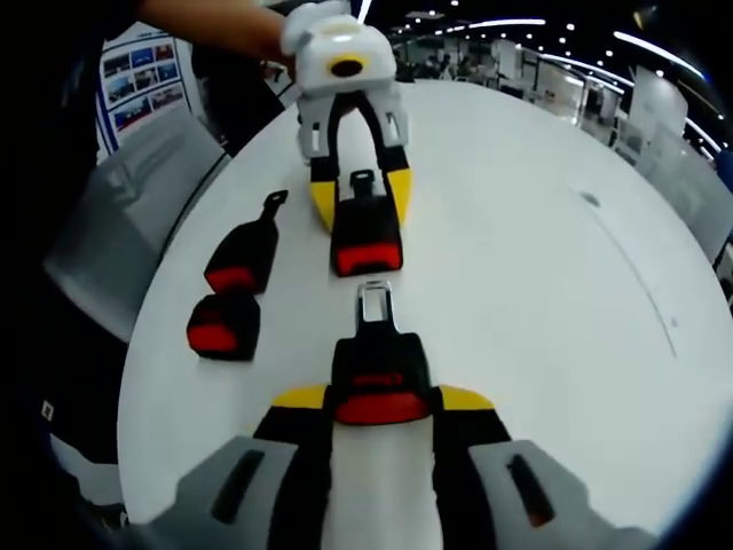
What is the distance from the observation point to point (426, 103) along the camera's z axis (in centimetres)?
56.8

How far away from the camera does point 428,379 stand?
4.39 inches

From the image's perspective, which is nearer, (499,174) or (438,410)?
(438,410)

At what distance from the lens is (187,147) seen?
1.049 feet

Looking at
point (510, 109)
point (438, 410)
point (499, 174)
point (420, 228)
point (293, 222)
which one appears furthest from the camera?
point (510, 109)

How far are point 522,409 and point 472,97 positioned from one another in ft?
3.34

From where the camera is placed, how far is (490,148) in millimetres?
325

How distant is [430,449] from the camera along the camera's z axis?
0.10 m

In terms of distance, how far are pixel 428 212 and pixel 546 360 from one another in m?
0.17

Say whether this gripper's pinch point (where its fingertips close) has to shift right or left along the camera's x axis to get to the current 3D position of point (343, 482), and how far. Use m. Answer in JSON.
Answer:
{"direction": "left", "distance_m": 0.021}

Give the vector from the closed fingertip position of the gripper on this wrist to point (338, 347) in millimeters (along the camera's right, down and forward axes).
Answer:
(-24, -26, 0)

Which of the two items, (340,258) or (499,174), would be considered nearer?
(340,258)

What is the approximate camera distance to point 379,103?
0.16m

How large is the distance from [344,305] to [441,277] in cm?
7.3

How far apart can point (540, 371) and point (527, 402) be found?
0.02 metres

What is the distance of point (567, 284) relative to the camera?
15.7cm

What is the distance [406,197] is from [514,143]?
0.35 meters

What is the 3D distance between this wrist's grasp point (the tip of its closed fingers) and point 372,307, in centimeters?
5.7

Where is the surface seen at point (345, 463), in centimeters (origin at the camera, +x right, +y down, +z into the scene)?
(-1.6, 9.8, 10.3)

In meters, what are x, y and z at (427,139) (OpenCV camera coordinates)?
(0.089, -0.240, 0.352)

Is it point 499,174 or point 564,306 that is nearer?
point 564,306

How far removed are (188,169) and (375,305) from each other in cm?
47.1

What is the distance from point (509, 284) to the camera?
0.16 m

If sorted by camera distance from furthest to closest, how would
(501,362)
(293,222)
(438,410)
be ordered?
(293,222)
(501,362)
(438,410)

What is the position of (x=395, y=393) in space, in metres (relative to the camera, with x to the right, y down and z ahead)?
(0.010, 0.052, 0.103)

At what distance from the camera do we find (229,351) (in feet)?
0.42

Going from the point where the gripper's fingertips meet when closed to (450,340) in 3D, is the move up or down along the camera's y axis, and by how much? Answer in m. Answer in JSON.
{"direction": "up", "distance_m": 0.025}
